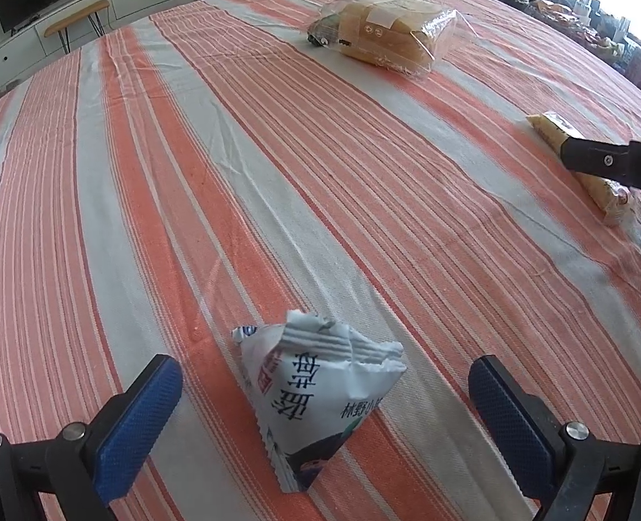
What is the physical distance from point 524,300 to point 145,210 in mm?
183

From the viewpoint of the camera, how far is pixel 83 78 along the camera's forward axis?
25.2 centimetres

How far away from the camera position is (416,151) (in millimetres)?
176

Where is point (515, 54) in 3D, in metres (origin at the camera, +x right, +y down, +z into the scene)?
(0.215, -0.227, 0.279)

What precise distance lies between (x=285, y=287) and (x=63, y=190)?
0.159 metres

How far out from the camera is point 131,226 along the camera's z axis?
0.148 meters

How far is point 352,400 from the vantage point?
8.2 cm

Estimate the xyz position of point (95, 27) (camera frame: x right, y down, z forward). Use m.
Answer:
(-1.590, -1.637, 1.577)

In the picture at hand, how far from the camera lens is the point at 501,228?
0.149 metres

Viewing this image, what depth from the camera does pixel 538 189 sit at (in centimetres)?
16.4

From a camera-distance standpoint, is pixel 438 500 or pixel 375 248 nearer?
pixel 438 500

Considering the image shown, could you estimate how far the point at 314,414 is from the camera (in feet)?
0.260

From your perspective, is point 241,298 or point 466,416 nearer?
point 466,416

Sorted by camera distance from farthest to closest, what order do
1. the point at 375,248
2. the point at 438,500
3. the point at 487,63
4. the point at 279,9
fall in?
the point at 279,9, the point at 487,63, the point at 375,248, the point at 438,500

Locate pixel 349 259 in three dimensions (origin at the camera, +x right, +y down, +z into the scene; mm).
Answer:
(12, 0, 139)

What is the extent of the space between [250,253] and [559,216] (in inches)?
6.43

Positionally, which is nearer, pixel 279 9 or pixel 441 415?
pixel 441 415

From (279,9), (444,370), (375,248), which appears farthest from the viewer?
(279,9)

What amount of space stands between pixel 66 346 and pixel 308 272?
0.113 metres

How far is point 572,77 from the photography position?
270 millimetres

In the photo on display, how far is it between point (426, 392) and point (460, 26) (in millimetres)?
288

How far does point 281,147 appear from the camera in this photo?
17.6 centimetres

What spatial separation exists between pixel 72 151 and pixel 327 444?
0.240 m
